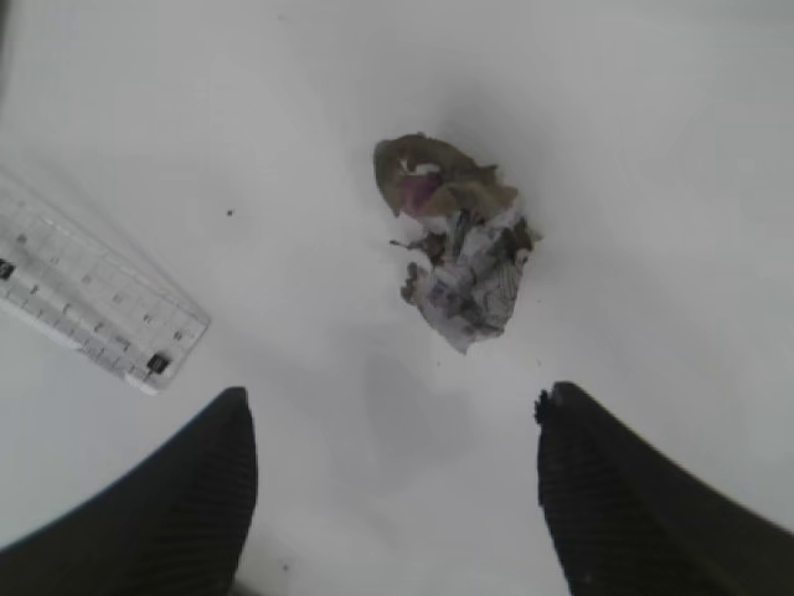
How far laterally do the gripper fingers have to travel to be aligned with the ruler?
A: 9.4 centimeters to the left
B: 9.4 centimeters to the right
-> A: 9.4 centimeters to the left
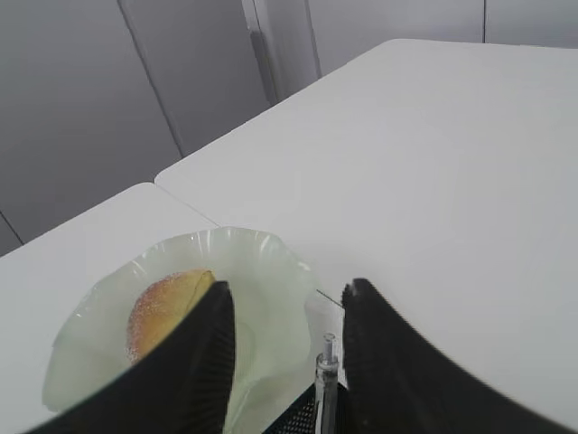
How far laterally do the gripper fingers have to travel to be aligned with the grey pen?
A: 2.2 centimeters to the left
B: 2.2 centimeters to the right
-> B: 2.2 centimeters to the right
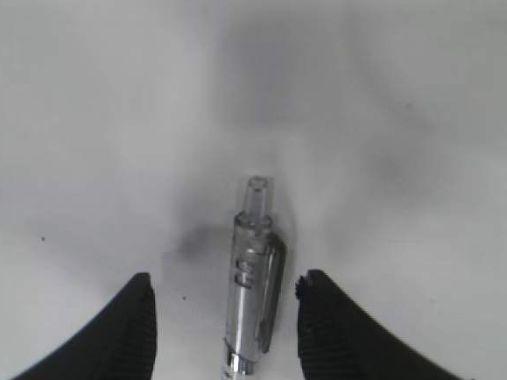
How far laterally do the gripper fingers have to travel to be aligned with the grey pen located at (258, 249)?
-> 1.0 centimeters to the right
